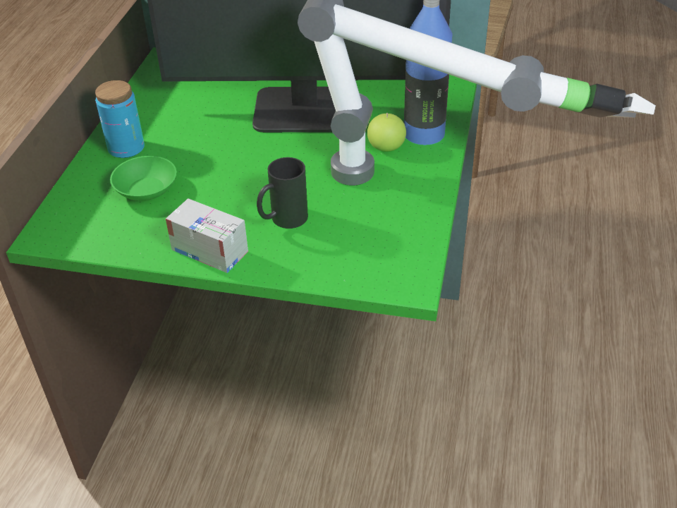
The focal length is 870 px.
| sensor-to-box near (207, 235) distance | 1.52 m |
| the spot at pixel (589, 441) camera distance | 2.16 m |
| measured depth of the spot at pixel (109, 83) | 1.76 m |
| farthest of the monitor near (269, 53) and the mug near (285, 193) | the monitor |
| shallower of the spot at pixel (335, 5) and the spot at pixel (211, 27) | the spot at pixel (335, 5) |
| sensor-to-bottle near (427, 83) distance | 1.73 m |
